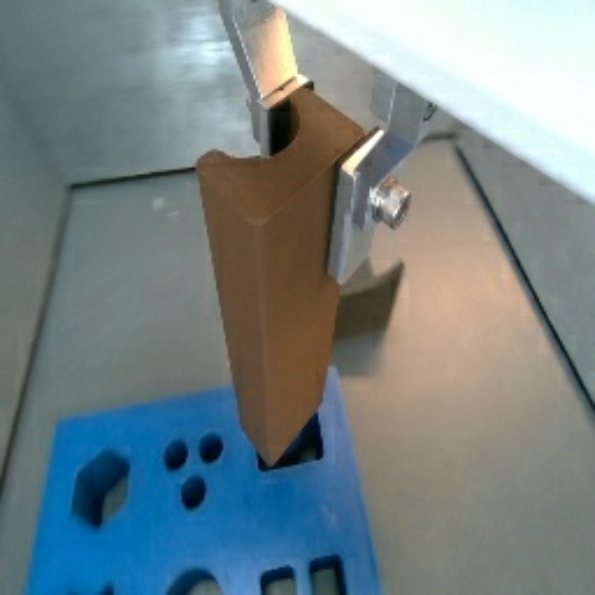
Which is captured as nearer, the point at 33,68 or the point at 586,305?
the point at 586,305

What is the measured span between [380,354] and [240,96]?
31.2 centimetres

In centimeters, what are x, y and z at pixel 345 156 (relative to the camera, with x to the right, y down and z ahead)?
(1.9, -3.7, 12.6)

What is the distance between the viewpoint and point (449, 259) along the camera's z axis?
1.406 ft

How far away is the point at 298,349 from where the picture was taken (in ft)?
0.57

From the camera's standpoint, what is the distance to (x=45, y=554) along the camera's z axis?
9.64 inches

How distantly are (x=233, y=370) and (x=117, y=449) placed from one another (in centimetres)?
15.0

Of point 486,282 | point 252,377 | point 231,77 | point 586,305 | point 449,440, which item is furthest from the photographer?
point 231,77

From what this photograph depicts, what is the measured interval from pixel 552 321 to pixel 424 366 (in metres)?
0.15

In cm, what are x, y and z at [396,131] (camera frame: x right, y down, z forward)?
(3.3, -3.9, 11.2)

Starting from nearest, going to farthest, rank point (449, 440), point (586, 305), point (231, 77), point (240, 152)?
point (449, 440), point (586, 305), point (231, 77), point (240, 152)

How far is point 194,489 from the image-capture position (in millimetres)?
278

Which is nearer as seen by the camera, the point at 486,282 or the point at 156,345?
the point at 156,345

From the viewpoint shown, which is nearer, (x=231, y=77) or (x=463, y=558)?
(x=463, y=558)

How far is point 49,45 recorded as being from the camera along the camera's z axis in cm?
42.6

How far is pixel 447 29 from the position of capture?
67 mm

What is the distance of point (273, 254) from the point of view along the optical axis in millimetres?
121

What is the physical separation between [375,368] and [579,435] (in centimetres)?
18.8

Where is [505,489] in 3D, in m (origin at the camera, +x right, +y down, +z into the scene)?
(0.185, 0.122, 0.310)

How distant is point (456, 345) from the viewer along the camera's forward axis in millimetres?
375

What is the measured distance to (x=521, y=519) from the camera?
29.9 cm

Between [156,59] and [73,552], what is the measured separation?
0.41 metres

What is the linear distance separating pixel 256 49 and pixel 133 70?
402 millimetres
